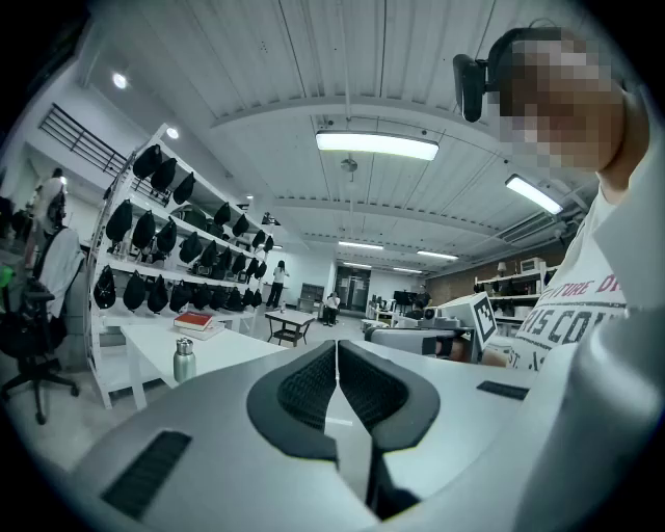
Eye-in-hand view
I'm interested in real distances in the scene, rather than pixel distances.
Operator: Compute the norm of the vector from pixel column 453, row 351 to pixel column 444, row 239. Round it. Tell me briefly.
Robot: ~4.4 metres
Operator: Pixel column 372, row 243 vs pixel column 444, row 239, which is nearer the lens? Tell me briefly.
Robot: The nearer one is pixel column 444, row 239.
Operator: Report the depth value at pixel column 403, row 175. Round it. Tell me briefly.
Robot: Estimated at 1.9 metres.
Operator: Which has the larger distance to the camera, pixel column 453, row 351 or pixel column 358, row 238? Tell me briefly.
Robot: It would be pixel column 358, row 238.
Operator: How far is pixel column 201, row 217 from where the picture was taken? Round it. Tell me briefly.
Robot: That's 1.3 metres.
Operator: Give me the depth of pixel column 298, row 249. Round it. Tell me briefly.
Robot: Close to 5.0 metres.
